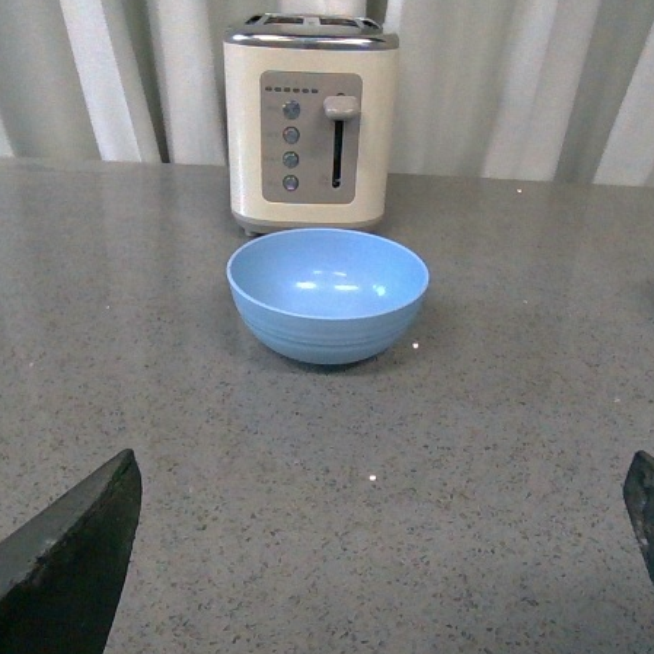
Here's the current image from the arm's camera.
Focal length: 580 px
Along the gripper's pointing direction, would the cream toaster at column 310, row 123 lie beyond a 20 centimetres advance? Reply YES or NO. If something is missing from the image, reply 'None'.
Answer:
YES
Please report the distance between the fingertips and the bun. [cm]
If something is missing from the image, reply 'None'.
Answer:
None
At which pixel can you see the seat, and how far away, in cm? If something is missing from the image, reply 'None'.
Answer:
None
if the hand moves 80 centimetres straight ahead, does it still fall short of the blue bowl at column 327, row 297
Reply YES or NO. If something is missing from the image, reply 'None'.
Answer:
NO
